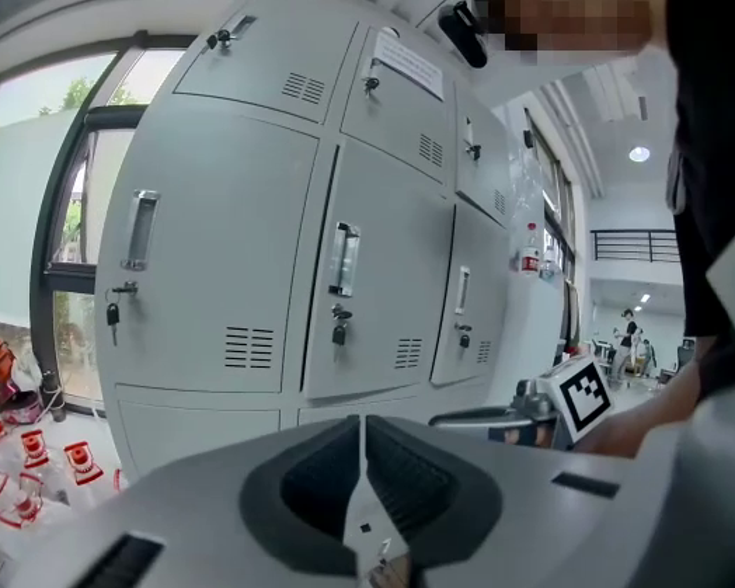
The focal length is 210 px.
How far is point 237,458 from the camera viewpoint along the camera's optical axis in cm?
5.6

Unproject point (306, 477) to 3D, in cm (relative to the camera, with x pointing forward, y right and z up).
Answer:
(5.9, -2.2, -6.7)

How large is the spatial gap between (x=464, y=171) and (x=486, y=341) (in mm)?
467

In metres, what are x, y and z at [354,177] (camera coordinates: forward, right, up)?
(0.328, -0.021, 0.193)

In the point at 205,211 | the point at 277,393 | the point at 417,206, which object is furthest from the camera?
the point at 417,206

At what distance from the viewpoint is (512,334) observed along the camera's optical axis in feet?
1.989

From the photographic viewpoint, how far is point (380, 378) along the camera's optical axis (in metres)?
0.375

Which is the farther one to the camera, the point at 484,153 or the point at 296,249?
the point at 484,153

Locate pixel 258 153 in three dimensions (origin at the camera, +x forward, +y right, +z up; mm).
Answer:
(269, -161, 216)

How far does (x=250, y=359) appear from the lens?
277 millimetres

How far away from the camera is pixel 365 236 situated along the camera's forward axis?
0.342 m

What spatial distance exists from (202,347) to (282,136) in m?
0.342

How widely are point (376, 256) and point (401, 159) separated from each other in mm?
220

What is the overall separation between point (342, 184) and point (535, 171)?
121.1 cm

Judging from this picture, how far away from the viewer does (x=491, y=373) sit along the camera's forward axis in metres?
0.606

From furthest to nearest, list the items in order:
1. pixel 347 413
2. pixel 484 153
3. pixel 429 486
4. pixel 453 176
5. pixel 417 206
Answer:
pixel 484 153
pixel 453 176
pixel 417 206
pixel 347 413
pixel 429 486

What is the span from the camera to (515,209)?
2.436 feet

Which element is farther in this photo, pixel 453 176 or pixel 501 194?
pixel 501 194

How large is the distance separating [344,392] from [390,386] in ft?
0.342

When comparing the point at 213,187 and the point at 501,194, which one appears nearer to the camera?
the point at 213,187

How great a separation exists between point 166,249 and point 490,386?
34.22 inches

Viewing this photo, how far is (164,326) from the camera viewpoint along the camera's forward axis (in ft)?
0.709

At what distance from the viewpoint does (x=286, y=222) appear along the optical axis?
29.6cm
